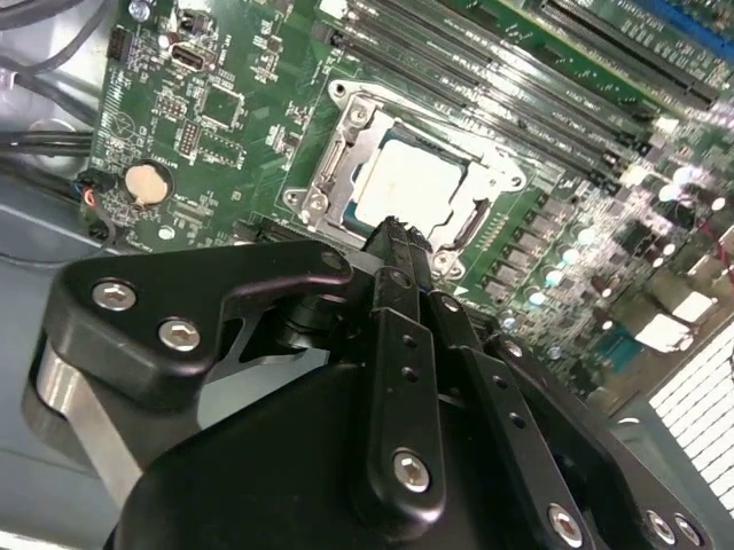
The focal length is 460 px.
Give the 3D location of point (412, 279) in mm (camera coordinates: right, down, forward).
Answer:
(13, 2, 126)

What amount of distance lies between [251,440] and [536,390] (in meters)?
0.07

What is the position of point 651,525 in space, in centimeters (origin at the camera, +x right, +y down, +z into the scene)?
(4.9, 4.3, 7.7)

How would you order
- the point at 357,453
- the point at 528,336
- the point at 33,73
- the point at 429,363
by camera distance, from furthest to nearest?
1. the point at 528,336
2. the point at 33,73
3. the point at 429,363
4. the point at 357,453

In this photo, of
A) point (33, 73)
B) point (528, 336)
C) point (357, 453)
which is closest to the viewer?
point (357, 453)

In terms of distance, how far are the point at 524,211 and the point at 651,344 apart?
0.10 meters

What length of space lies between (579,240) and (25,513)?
0.24m

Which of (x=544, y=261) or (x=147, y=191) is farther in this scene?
(x=544, y=261)

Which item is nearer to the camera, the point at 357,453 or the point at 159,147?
the point at 357,453

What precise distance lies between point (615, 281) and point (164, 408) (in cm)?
24.0

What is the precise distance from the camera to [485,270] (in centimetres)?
24.4

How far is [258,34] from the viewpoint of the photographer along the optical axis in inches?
7.48

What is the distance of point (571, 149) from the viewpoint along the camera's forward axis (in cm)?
21.0

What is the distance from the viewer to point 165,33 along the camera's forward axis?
0.18 metres

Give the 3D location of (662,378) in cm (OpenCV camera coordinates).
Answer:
(15.5, 5.5, 23.5)

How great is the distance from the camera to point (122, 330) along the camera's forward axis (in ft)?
0.21

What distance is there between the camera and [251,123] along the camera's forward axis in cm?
20.8

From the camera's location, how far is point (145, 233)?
9.27 inches

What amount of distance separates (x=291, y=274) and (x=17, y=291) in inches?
6.16

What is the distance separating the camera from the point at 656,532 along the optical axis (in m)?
0.08

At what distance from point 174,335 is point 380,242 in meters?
0.09

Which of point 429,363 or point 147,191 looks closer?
point 429,363

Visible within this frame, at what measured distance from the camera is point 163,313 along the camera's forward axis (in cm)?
7.1
